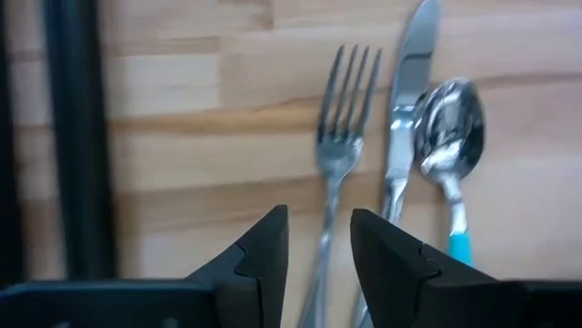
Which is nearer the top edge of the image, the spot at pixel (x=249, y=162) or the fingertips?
the spot at pixel (x=249, y=162)
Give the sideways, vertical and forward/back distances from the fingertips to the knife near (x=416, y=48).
0.064 m to the right / 0.062 m up / 0.093 m forward
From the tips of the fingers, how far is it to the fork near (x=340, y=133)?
0.081 m
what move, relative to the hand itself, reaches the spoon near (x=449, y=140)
0.081 m to the right / 0.011 m up / 0.070 m forward
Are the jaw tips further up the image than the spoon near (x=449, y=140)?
no
